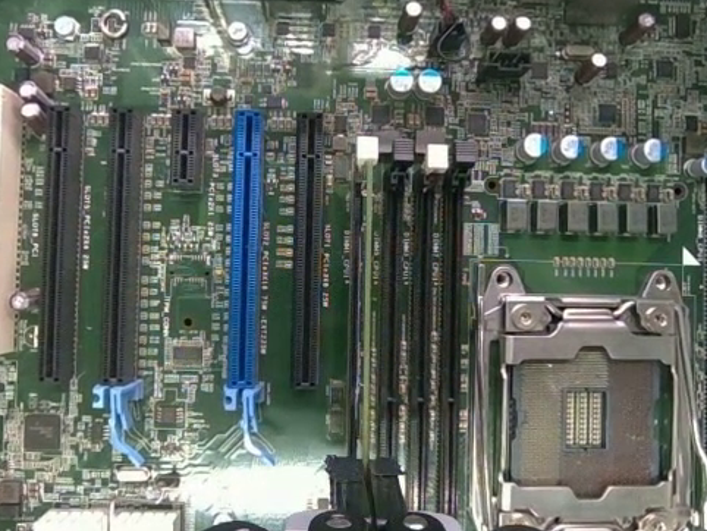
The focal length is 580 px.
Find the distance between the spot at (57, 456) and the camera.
I'd estimate 189 millimetres.
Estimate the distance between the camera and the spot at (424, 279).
Its depth is about 196 millimetres.
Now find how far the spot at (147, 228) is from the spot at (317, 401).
I'd say 82 millimetres.
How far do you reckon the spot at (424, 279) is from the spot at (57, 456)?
The distance is about 136 millimetres.
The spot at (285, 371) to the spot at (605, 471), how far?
It's about 114 millimetres.
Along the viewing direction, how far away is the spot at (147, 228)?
193 millimetres or so.
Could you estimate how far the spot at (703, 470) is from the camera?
It's 199 millimetres away.
